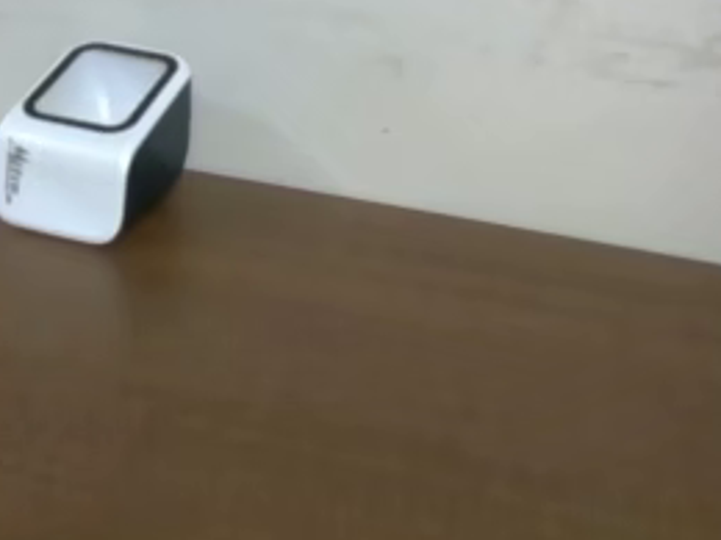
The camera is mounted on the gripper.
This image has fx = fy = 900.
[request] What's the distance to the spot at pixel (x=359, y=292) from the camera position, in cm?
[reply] 52.3
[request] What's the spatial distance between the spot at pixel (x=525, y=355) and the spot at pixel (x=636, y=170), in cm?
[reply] 18.8
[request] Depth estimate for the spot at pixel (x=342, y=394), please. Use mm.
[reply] 433
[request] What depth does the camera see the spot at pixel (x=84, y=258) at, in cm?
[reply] 52.4
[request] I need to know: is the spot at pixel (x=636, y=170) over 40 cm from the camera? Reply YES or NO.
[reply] YES
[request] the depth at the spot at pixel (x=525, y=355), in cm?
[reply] 48.5
